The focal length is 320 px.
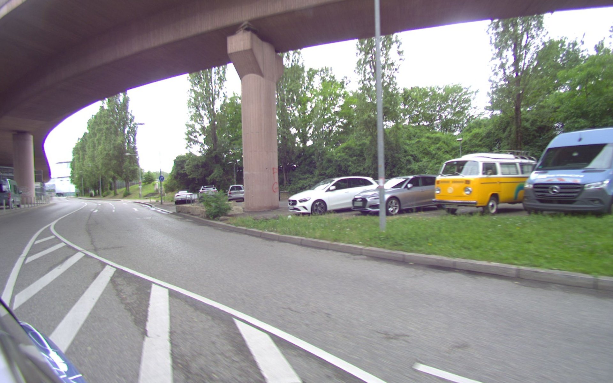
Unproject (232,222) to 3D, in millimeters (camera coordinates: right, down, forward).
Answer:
(-2819, 1302, 13066)

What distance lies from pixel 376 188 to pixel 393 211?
110 centimetres

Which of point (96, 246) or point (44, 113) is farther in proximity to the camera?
point (44, 113)

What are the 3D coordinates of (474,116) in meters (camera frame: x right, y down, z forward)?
(19.53, -8.17, 35.96)

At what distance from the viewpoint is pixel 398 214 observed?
10703mm

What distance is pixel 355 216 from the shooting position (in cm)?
1123

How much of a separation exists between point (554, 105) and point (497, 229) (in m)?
28.0

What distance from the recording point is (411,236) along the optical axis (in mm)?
7561

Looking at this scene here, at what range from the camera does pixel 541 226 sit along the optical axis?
7.39 m

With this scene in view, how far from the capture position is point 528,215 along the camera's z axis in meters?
8.71

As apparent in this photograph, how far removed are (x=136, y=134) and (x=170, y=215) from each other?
60874mm

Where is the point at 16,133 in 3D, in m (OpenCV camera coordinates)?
(-35.49, -6.89, 39.68)

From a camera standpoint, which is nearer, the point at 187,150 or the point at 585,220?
the point at 585,220

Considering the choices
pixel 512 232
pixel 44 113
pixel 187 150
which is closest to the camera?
pixel 512 232

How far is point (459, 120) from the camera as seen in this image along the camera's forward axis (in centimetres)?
3522

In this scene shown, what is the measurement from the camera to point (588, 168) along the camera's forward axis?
828cm

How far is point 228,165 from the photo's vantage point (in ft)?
141

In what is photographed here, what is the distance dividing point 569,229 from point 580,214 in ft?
3.46

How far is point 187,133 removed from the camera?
4082cm

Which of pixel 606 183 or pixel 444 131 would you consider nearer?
pixel 606 183

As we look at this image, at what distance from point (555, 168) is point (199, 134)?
1494 inches

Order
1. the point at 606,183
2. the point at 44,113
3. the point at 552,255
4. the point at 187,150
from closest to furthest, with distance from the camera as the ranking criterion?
the point at 552,255 → the point at 606,183 → the point at 44,113 → the point at 187,150

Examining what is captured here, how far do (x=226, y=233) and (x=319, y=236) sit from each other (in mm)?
3949
